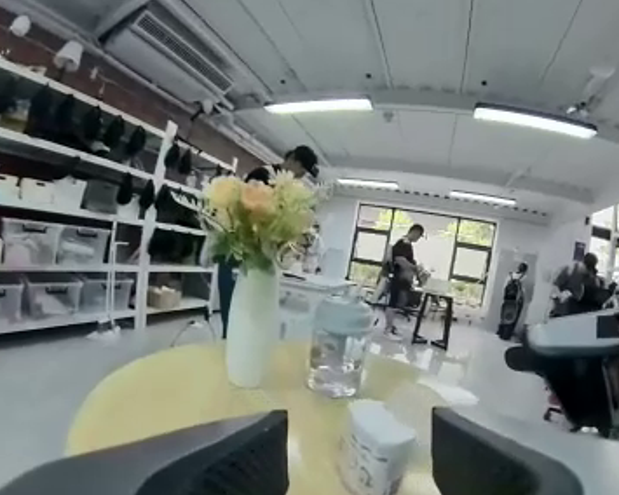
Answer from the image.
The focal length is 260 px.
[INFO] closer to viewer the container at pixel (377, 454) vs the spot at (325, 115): container at pixel (377, 454)
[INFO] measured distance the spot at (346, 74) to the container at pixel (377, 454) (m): 3.25
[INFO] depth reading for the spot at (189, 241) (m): 2.95
